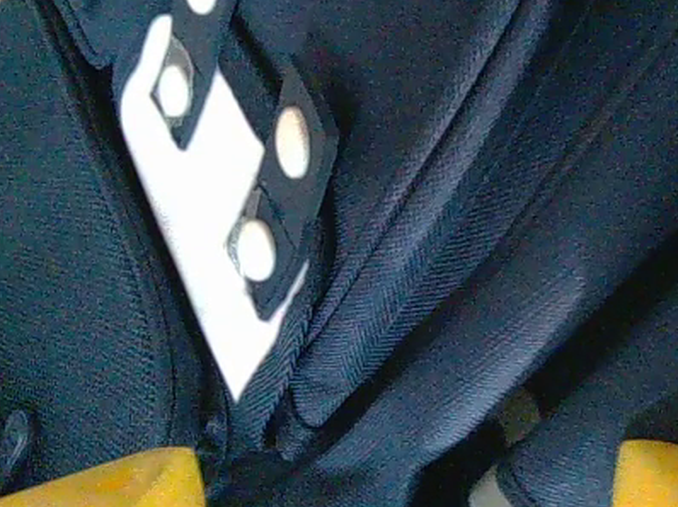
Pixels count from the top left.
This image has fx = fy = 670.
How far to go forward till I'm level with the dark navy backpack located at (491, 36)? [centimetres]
3.0 cm

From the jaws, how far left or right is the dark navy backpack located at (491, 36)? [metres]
right by 0.012 m

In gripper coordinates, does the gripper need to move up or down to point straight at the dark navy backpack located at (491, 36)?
up

